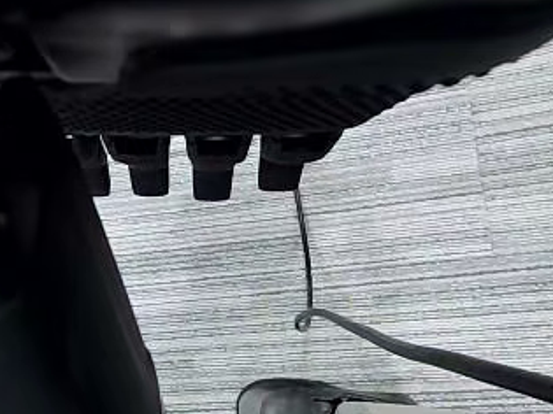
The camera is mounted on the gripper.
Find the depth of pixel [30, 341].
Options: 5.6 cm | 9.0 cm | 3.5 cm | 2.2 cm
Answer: 5.6 cm
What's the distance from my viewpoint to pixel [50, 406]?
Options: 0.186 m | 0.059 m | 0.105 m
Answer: 0.059 m
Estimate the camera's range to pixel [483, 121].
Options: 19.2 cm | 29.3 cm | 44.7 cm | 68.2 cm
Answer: 68.2 cm
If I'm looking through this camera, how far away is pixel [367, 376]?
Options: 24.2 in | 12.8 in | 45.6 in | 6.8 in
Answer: 24.2 in
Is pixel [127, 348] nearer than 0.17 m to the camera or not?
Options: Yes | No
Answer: Yes
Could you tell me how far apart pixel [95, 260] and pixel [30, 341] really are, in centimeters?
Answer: 1.6 cm
